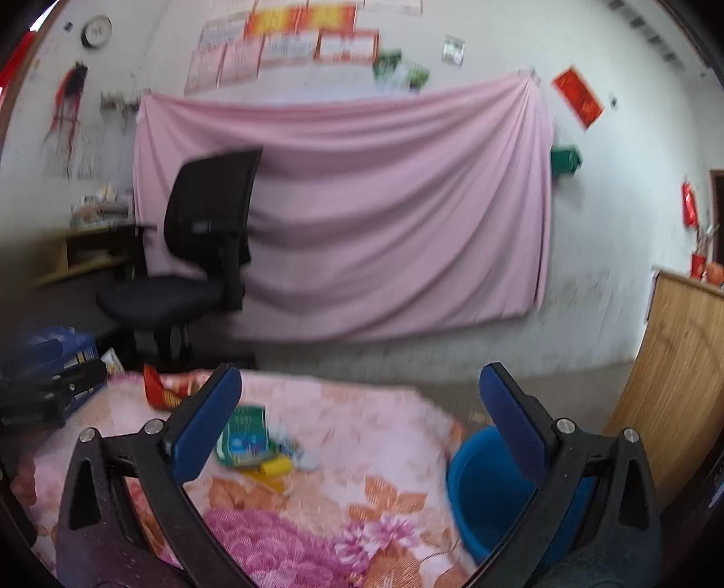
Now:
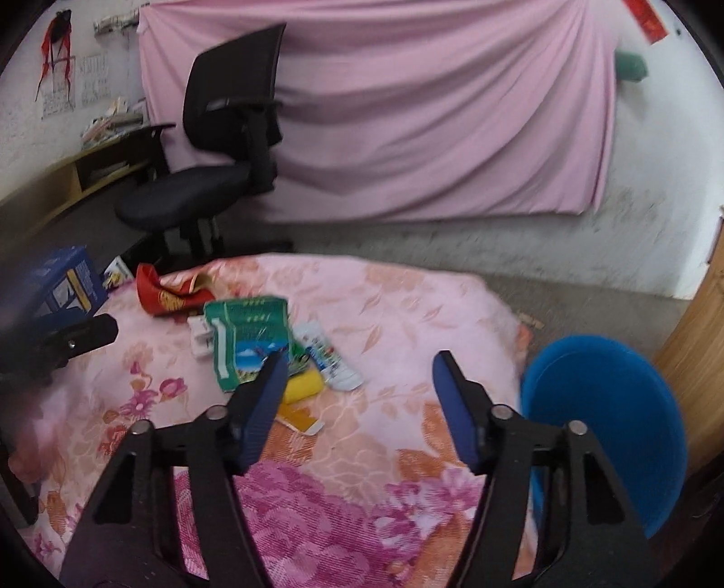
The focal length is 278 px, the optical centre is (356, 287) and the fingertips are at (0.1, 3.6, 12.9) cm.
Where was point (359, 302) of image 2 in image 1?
[316, 412]
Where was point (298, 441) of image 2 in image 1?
[277, 499]
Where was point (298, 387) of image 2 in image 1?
[274, 467]
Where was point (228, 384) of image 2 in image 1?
[225, 463]
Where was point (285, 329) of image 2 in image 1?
[263, 428]
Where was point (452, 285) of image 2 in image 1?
[389, 397]
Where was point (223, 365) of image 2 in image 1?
[220, 450]
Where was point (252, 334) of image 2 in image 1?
[241, 430]
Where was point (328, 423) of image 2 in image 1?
[298, 489]
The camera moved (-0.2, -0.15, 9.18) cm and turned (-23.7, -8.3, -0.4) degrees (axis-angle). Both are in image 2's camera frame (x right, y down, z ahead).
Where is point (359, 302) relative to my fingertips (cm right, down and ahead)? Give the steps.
Same point in image 1: (316, 412)
Lens distortion: too large to triangulate
Depth ~ 25.6 cm
Right of the camera = (x - centre x) * depth / focal length = (359 - 356) * 25.6 / 278 = 0.3 cm
Down from the camera = (y - centre y) * depth / focal length = (302 - 287) * 25.6 / 278 = 1.4 cm
Offset = (right, down, depth) - fingertips = (0.3, 1.4, 25.6) - (0.1, 3.6, 12.9) = (0.2, -2.2, 12.7) cm
Would the fingertips close on that exact spot? no
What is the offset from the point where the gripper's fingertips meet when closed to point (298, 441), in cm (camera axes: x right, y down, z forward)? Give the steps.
Same point in image 1: (277, 499)
Lens distortion: too large to triangulate
Depth ~ 14.0 cm
Right of the camera ~ -3.4 cm
Down from the camera ~ 8.9 cm
Offset = (right, down, depth) - fingertips = (-3.4, 8.9, 14.0) - (0.1, 3.6, 12.9) = (-3.5, 5.3, 1.1) cm
Would the fingertips close on that exact spot? no
